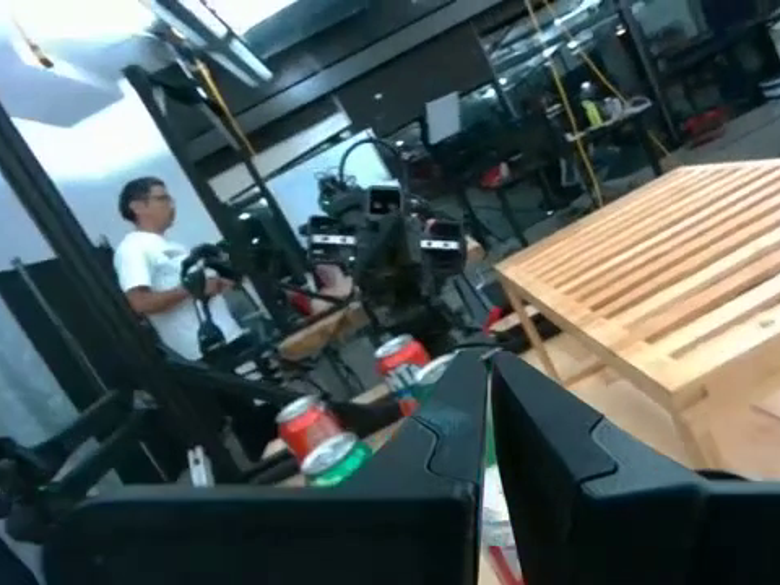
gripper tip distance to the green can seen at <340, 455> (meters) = 0.409
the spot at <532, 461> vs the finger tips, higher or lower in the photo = lower
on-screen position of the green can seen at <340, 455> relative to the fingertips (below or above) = below
